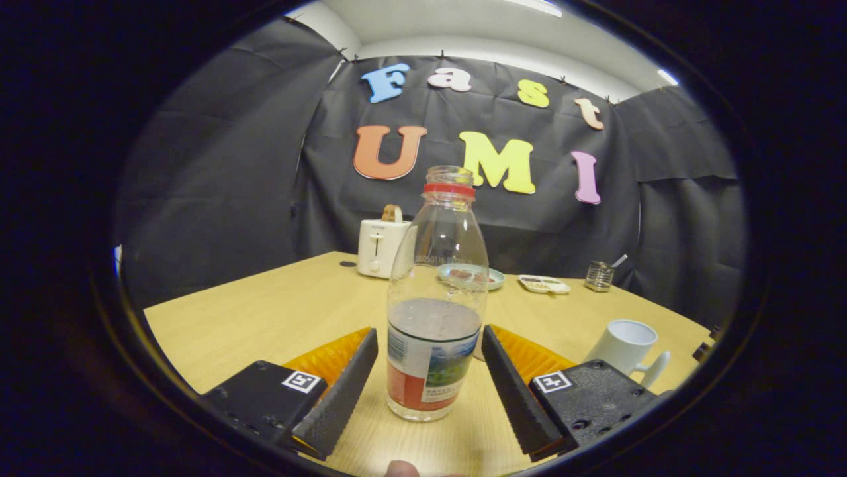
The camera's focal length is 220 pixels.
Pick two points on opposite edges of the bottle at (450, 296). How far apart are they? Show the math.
Physical size ≈ 5.8 cm
Endpoints: (388, 287), (485, 301)
Apparent size = √((485 − 388)² + (301 − 287)²) = 98 px
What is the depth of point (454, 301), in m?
0.113
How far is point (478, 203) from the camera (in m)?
0.828
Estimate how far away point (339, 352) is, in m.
0.105
